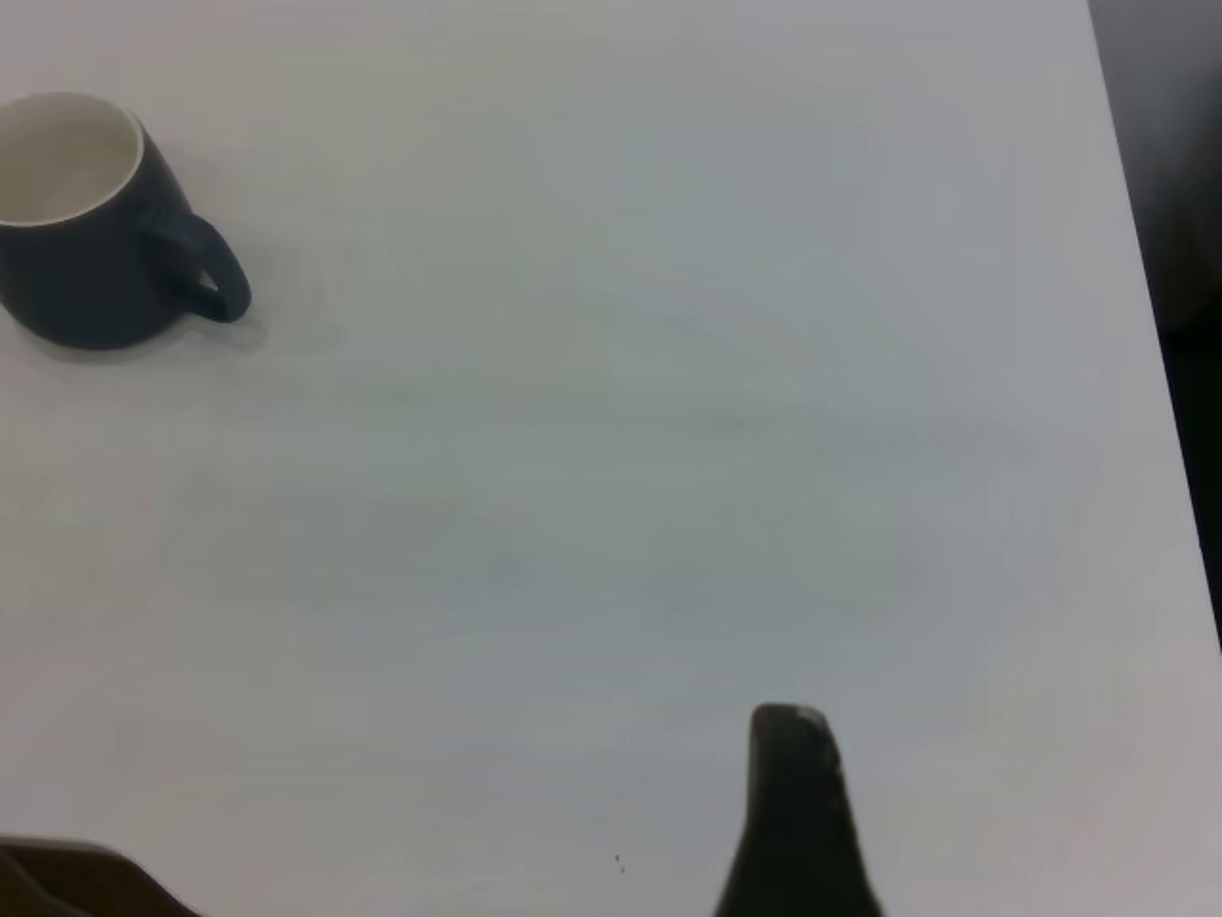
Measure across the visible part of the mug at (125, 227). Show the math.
Physical span: about 11.0 cm
Edges: (125, 109), (125, 344)
Apparent span = 344 - 109 = 235 px
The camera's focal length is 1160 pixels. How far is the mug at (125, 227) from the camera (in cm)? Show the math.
Distance from the camera = focal length * physical span / apparent span = 1160 * 11.0 / 235 = 54.3 cm
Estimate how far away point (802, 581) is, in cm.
50.7
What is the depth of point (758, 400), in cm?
55.2
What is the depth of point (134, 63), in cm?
65.0
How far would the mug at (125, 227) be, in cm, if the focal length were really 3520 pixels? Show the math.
Distance from the camera = focal length * physical span / apparent span = 3520 * 11.0 / 235 = 164.8 cm
